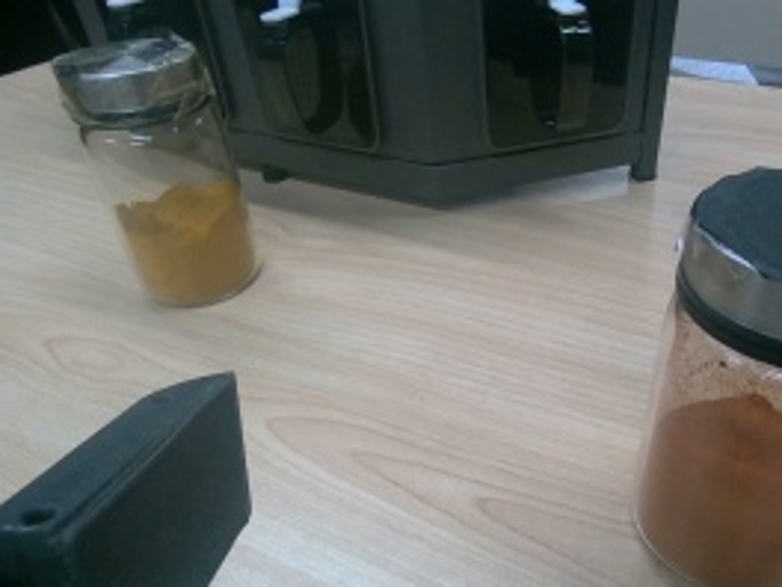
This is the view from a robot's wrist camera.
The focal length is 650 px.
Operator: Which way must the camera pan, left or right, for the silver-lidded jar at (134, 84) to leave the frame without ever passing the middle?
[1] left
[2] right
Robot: [2]
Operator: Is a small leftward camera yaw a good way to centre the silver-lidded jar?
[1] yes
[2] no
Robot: [1]
